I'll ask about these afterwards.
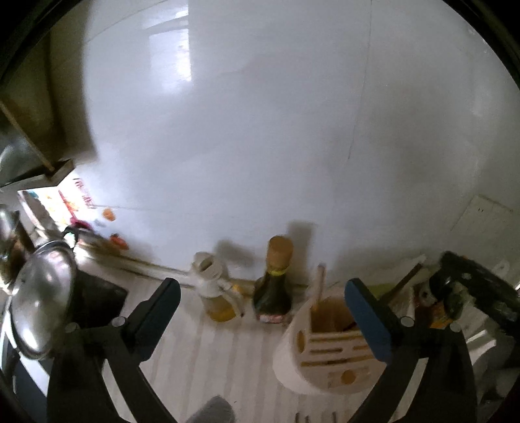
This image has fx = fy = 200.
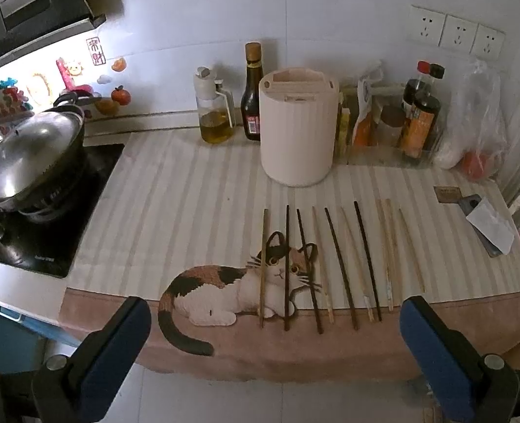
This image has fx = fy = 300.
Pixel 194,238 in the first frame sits 32.1 centimetres from the camera.
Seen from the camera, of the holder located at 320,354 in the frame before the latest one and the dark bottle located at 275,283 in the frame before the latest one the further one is the dark bottle.
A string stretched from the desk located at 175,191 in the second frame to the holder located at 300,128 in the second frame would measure 29.3 centimetres.
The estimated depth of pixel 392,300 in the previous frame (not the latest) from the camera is 27.9 centimetres.
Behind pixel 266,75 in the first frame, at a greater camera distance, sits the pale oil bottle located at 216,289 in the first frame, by 14.0 centimetres.
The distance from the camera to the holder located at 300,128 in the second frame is 48.9 centimetres.
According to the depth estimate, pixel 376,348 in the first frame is 6.3 centimetres from the camera.
